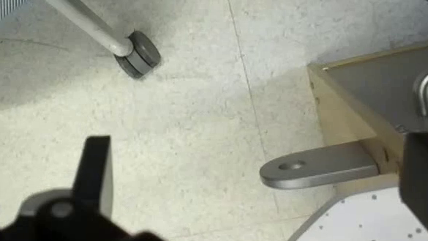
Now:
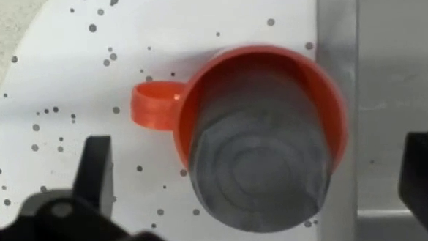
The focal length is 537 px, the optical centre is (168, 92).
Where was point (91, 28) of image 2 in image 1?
out of view
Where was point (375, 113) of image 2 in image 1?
out of view
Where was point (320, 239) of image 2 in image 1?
out of view
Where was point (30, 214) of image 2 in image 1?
on the gripper
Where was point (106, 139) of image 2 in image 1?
on the gripper
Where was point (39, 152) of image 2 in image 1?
out of view
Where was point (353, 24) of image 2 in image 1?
out of view
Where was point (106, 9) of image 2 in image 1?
out of view
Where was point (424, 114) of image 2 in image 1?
out of view
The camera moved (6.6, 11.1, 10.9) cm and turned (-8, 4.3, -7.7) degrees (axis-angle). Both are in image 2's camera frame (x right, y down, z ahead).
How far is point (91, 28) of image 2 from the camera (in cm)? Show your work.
Same point in image 1: out of view, so can't triangulate
Estimated depth ≈ 22.2 cm
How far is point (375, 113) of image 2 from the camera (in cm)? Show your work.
Same point in image 1: out of view, so can't triangulate
Estimated depth ≈ 28.2 cm
